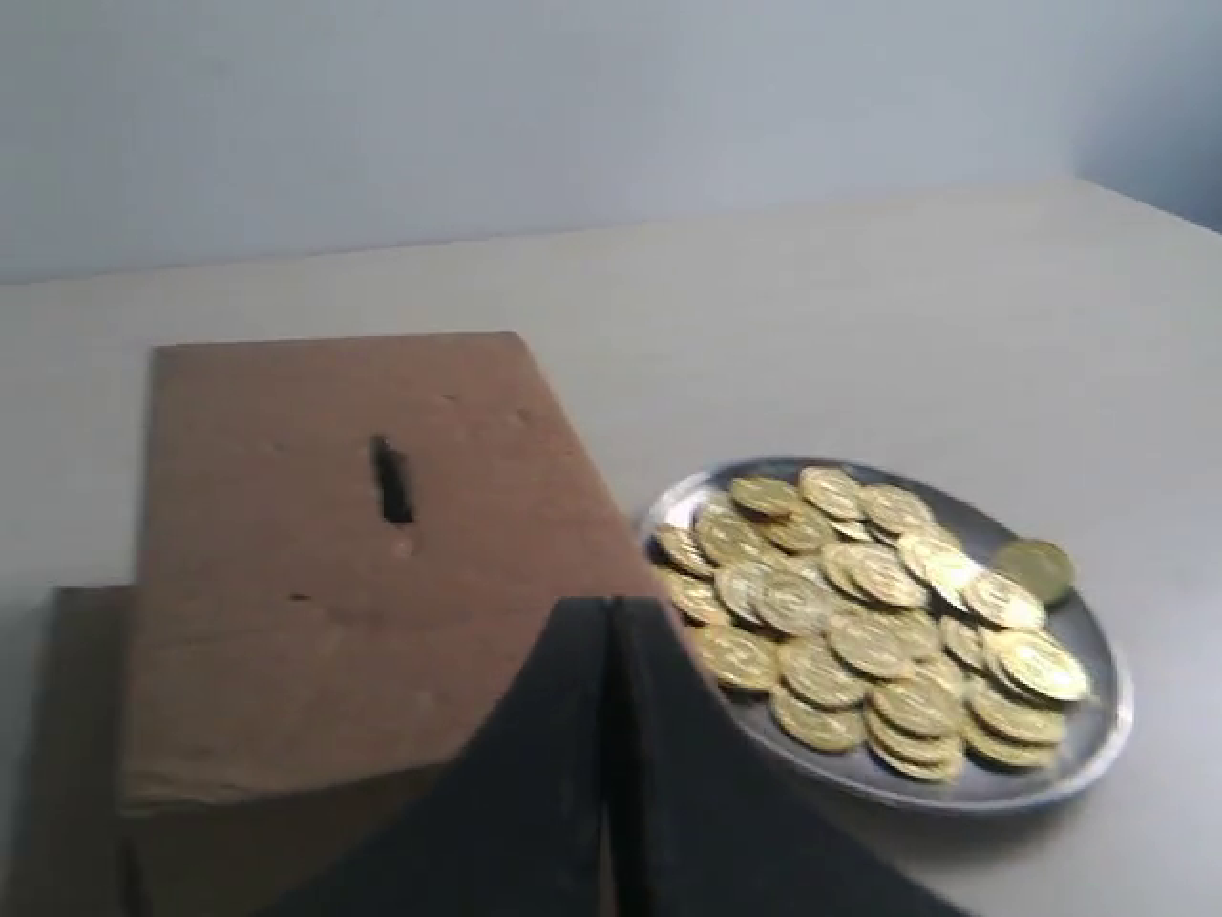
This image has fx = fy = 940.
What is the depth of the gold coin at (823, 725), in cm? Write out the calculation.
Physical size ~ 3.5 cm
Edges: (771, 708), (863, 738)
Apparent size = sqrt((863 - 771)**2 + (738 - 708)**2) = 97 px
Depth = focal length * physical size / apparent size = 940 * 3.5 / 97 = 33.9 cm
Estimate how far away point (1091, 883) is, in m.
0.316
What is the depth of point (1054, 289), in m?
0.774
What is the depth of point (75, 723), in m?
0.321
